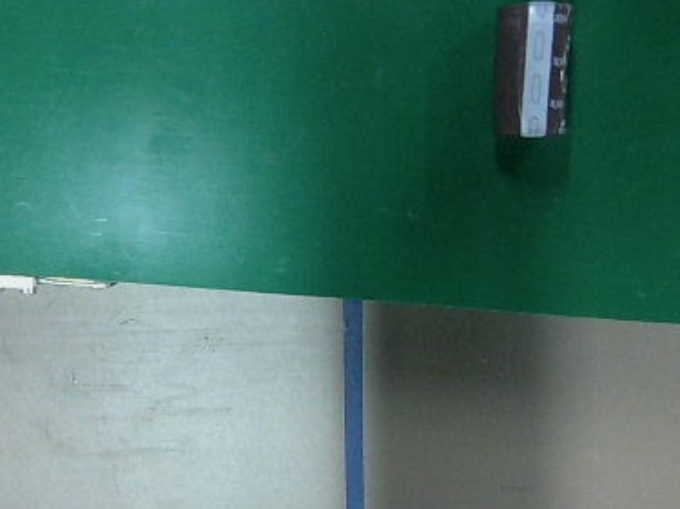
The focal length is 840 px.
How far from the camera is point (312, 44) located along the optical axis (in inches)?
14.13

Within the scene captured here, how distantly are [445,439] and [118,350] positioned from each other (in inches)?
7.26

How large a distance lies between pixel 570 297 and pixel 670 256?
0.047 metres

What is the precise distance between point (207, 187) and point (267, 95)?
0.048m

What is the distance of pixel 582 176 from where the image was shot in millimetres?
366

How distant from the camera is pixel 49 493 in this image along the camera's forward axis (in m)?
0.464

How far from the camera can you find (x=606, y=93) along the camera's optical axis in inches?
14.23

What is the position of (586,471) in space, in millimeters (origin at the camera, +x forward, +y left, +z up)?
(461, -136, -120)

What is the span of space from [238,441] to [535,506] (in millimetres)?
169

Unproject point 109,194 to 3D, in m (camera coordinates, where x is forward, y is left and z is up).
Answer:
(0.366, 0.101, 0.026)

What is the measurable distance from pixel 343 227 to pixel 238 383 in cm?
13.2

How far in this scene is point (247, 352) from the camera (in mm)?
452

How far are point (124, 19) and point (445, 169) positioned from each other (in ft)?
0.496

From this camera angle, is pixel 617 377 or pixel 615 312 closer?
pixel 615 312

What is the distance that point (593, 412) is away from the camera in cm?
45.6

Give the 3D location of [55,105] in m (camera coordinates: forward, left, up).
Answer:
(0.362, 0.123, 0.064)

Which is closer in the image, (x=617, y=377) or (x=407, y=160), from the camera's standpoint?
(x=407, y=160)

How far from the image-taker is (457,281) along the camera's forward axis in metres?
0.370

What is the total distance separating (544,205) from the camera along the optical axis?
36.7cm

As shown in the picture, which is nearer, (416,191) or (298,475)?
(416,191)

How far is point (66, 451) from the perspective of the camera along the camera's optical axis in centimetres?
46.0
